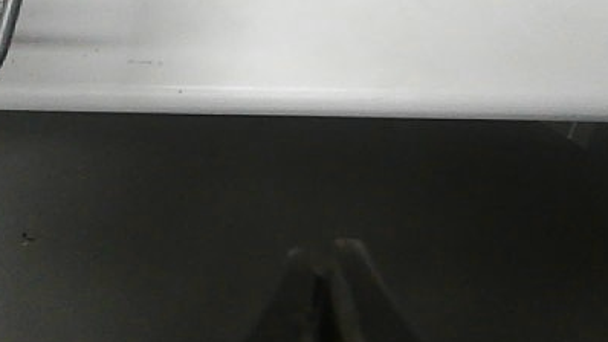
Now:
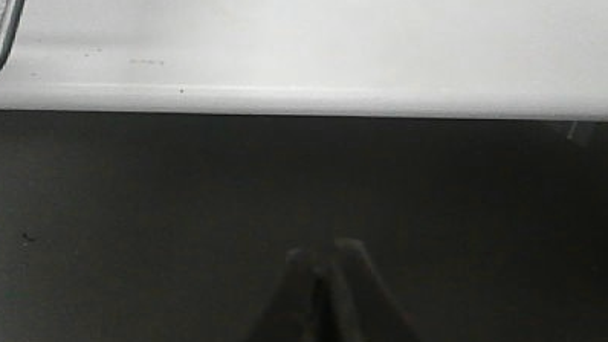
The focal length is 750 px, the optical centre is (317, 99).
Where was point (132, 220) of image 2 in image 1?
[131, 220]
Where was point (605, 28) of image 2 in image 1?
[605, 28]
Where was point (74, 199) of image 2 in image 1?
[73, 198]
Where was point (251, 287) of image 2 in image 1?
[251, 287]
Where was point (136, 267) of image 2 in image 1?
[136, 267]
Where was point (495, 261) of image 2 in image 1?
[495, 261]
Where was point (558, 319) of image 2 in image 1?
[558, 319]
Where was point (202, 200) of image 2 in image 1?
[202, 200]
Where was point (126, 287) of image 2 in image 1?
[125, 287]
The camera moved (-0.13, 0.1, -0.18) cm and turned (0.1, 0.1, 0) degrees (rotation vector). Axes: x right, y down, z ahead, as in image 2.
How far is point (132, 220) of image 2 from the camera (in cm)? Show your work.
Same point in image 1: (131, 220)
Lens distortion: small
With the camera's turn undone = (131, 220) rotated by (-0.1, -0.1, 0) degrees = (130, 221)
Parallax in x = 130 − 132 = -2 px, too small to triangulate
Estimated depth ≈ 118.4 cm
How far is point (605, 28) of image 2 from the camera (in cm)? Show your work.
Same point in image 1: (605, 28)
Lens distortion: small
With the camera's turn undone = (605, 28) rotated by (-0.1, -0.1, 0) degrees = (603, 29)
Parallax in x = 603 − 605 = -2 px, too small to triangulate
Estimated depth ≈ 44.3 cm
